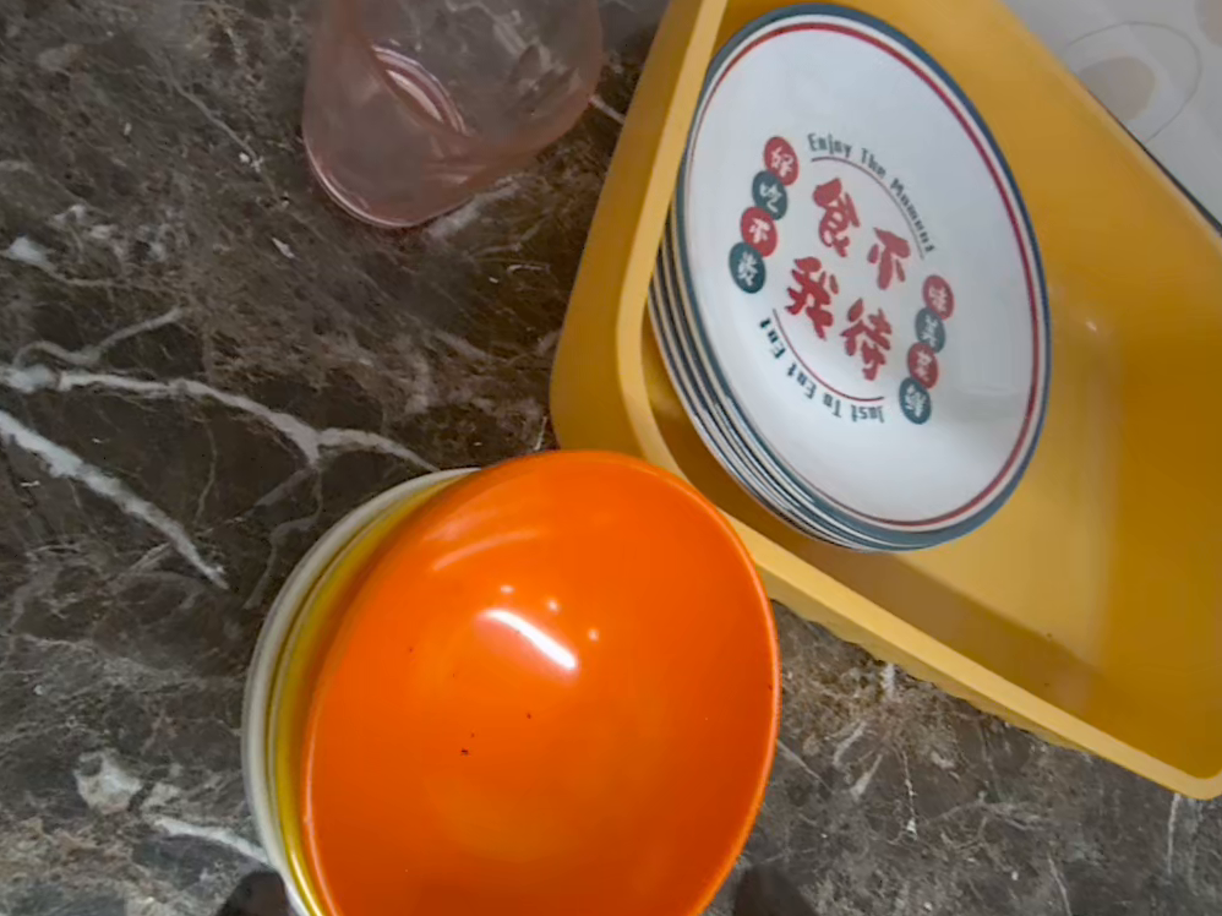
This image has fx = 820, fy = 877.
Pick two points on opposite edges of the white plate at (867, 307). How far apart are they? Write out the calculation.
True span ≈ 19.6 cm
Edges: (775, 13), (934, 542)
Span in pixels = √((934 - 775)² + (542 - 13)²) = 552 px
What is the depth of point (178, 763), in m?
0.226
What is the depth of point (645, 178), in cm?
24.1
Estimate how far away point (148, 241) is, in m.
0.240
